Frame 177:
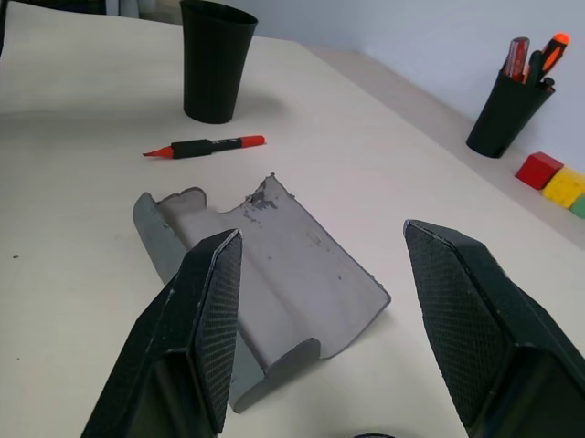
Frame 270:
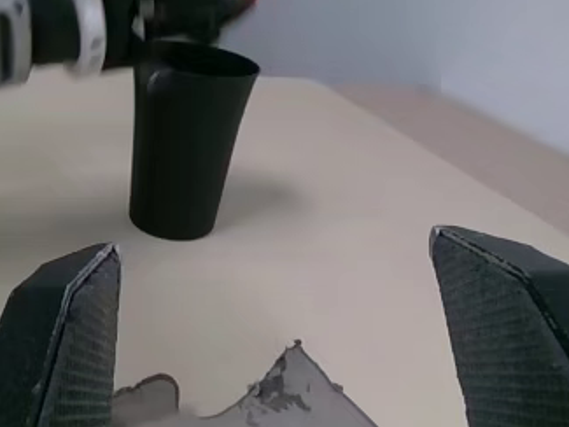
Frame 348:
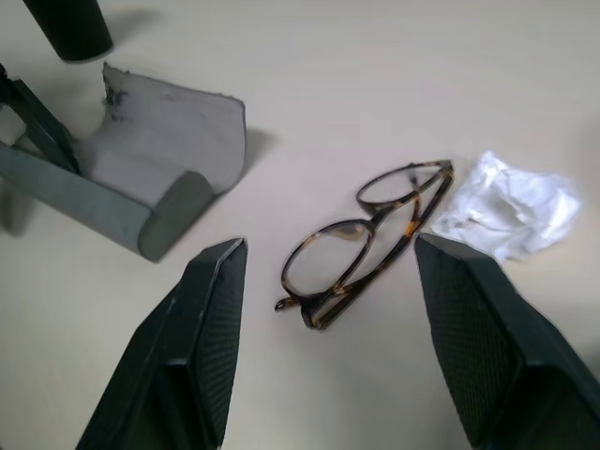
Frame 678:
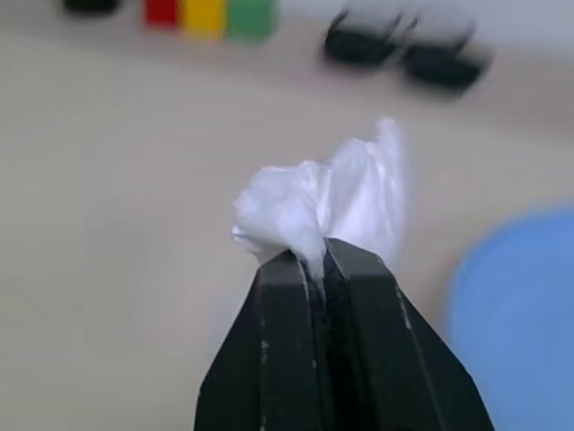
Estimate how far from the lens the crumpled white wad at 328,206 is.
Roughly 11.7 cm.
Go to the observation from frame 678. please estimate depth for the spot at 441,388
Close to 6.4 cm.
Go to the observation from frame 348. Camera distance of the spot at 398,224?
I'd estimate 21.2 cm.
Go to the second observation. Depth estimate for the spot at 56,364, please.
The depth is 6.7 cm.
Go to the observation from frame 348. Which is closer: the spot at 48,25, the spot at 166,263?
Looks like the spot at 166,263.
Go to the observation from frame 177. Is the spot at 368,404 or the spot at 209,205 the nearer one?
It looks like the spot at 368,404 is nearer.
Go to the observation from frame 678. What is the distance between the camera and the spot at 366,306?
Somewhere near 7.1 cm.
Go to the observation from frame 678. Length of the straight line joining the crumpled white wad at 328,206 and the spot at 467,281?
The distance is about 12.7 cm.
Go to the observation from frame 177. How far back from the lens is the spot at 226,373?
Looks like 7.8 cm.
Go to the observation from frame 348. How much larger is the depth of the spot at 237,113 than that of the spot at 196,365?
18.3 cm more distance.
